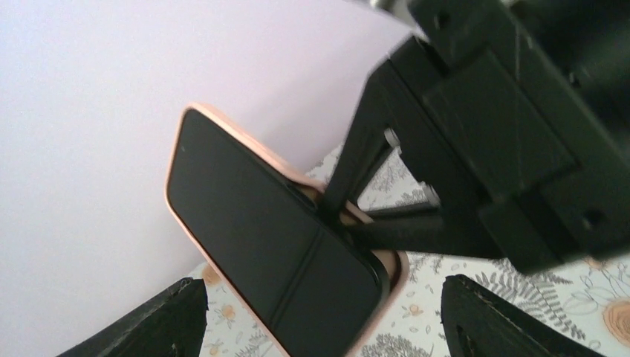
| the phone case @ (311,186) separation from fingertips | 2.2 inches |
